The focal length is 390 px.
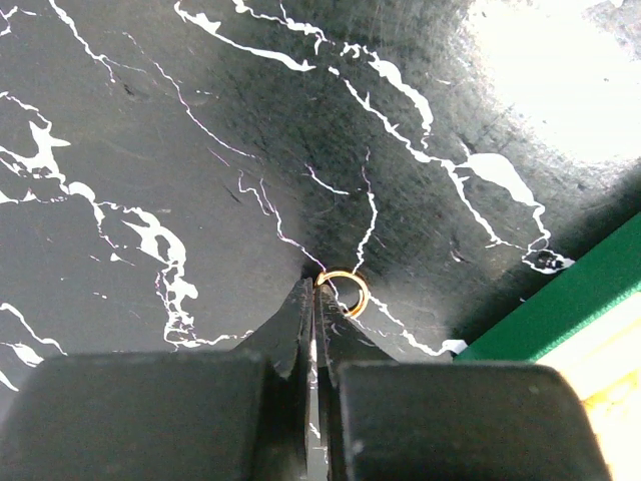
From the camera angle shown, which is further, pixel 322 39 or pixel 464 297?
pixel 464 297

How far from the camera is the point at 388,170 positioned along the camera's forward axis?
0.128m

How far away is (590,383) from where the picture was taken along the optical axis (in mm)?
130

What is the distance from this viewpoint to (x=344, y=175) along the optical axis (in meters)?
0.131

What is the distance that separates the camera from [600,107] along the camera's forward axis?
112mm

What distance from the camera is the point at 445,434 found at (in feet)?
0.100

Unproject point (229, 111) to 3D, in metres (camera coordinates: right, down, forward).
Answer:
(-0.030, -0.043, 0.126)

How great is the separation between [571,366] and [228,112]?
0.462ft

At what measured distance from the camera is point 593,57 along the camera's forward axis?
107 millimetres

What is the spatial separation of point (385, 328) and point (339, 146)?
0.074m

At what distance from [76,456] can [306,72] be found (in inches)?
4.44

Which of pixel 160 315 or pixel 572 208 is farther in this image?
pixel 160 315

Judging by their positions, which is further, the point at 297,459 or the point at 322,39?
the point at 322,39

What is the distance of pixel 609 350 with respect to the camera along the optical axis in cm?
12.5

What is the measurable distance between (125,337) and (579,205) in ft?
0.617

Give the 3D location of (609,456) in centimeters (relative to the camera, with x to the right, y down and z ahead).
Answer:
(10.5, 7.8, 14.2)

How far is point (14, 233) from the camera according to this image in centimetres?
15.9

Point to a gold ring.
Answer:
[346,273]
